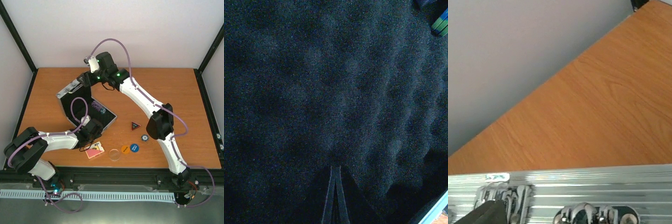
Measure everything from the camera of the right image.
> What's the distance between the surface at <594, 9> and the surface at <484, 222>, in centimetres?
55.8 cm
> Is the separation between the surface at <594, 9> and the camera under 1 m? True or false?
true
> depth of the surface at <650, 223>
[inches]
4.0 in
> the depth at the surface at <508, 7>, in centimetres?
49.1 cm
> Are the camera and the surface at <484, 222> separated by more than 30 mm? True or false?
true
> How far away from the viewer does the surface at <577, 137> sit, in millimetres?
435 mm
